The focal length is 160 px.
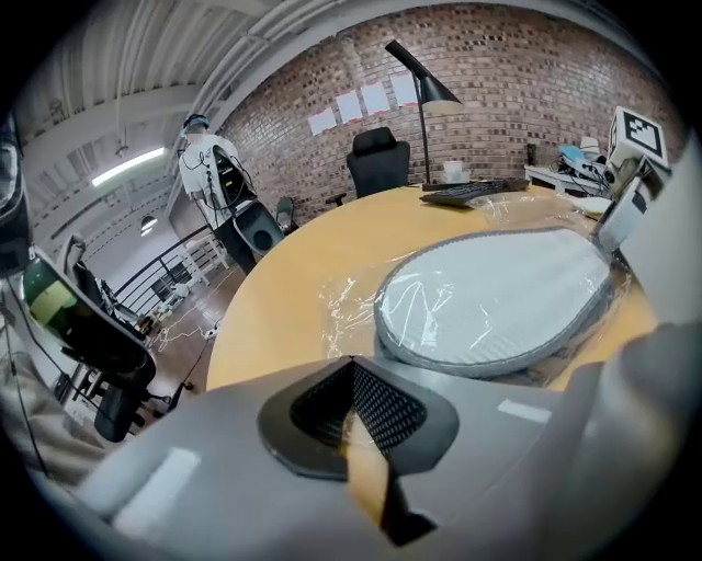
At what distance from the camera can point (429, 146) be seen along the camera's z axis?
3.875 feet

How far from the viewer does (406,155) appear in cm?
105.3

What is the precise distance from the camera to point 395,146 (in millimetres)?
1048

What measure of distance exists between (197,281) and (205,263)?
425 millimetres

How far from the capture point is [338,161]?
5.218 ft

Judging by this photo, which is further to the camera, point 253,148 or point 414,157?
point 253,148

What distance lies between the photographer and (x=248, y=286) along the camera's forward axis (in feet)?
0.88

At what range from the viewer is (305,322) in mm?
160

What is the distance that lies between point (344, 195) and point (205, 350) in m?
1.87

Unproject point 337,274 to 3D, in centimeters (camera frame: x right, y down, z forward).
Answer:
(-1.7, -0.6, 21.7)

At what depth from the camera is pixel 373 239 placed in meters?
0.28

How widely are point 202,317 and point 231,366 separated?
7.870ft

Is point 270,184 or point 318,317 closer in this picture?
point 318,317

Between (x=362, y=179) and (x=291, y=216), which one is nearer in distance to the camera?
(x=362, y=179)

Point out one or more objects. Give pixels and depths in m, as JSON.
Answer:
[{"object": "plastic bag", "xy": [338, 309], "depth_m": 0.162}]

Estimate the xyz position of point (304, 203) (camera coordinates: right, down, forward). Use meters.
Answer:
(-0.623, -1.037, 2.096)

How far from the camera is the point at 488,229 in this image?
0.21 metres

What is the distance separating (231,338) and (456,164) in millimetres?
760
